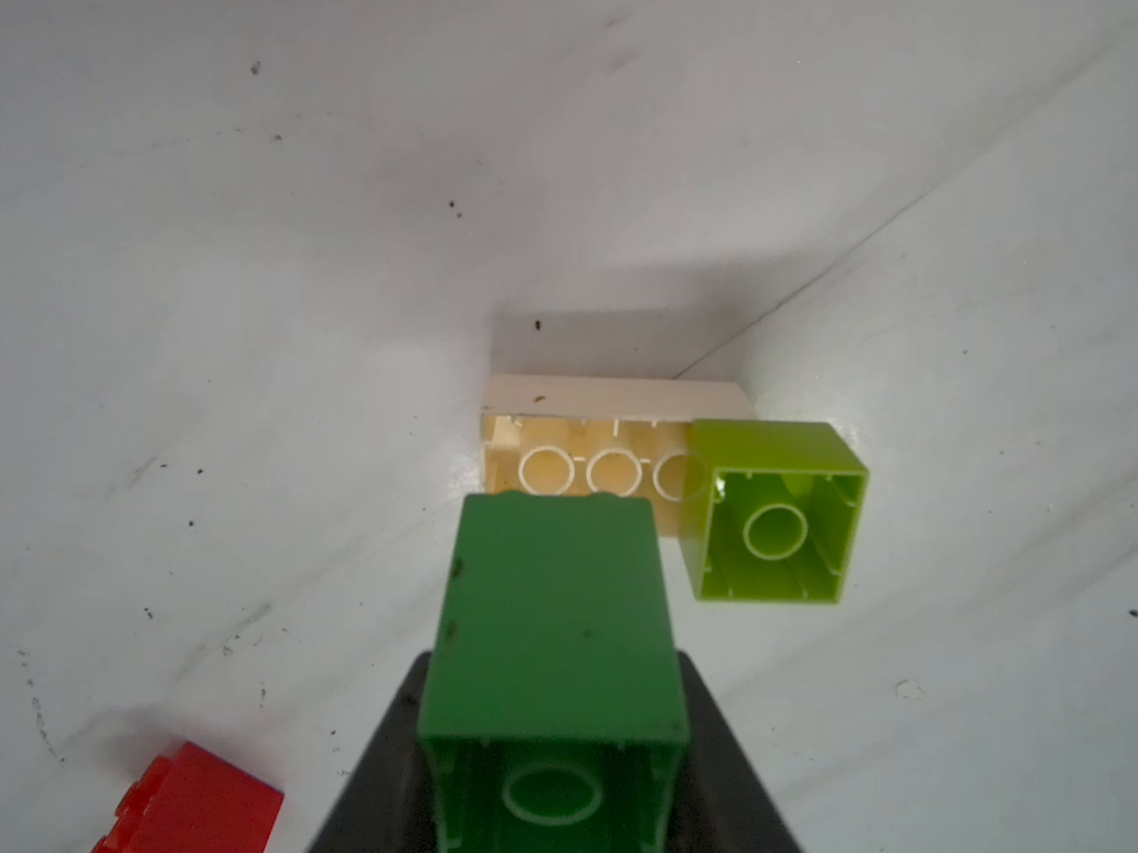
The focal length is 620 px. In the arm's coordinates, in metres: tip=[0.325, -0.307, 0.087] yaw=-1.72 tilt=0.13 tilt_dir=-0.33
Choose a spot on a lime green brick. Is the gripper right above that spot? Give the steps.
Lime green brick: pixel (776, 477)
Spot straight below the gripper: (557, 689)
Offset right in the image ≈ 0.047 m
Offset up in the image ≈ 0.010 m
Image right, in the arm's axes = (cos(yaw), sin(yaw)) = (cos(-1.72), sin(-1.72)) = (-0.149, -0.989)
Image up, in the arm's axes = (-sin(yaw), cos(yaw)) = (0.989, -0.149)
Move = offset right × image right + offset up × image up = 0.047 × (-0.149, -0.989) + 0.010 × (0.989, -0.149) = (0.003, -0.048) m
Target = tip + move = (0.325, -0.307) + (0.003, -0.048) = (0.328, -0.355) m
Length of the move = √(0.003² + (-0.048)²) = 0.048 m
Lined up (within 0.02 m)? 0.048 ≥ 0.02, so no
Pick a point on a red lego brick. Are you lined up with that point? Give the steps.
Red lego brick: pixel (181, 852)
Spot straight below the gripper: (557, 689)
Offset right in the image ≈ -0.111 m
Offset up in the image ≈ -0.116 m
Image right, in the arm's axes = (cos(yaw), sin(yaw)) = (cos(-1.72), sin(-1.72)) = (-0.149, -0.989)
Image up, in the arm's axes = (-sin(yaw), cos(yaw)) = (0.989, -0.149)
Move = offset right × image right + offset up × image up = -0.111 × (-0.149, -0.989) + (-0.116) × (0.989, -0.149) = (-0.098, 0.127) m
Target = tip + move = (0.325, -0.307) + (-0.098, 0.127) = (0.227, -0.180) m
Length of the move = √((-0.098)² + 0.127²) = 0.160 m
Lined up (within 0.02 m)? 0.160 ≥ 0.02, so no
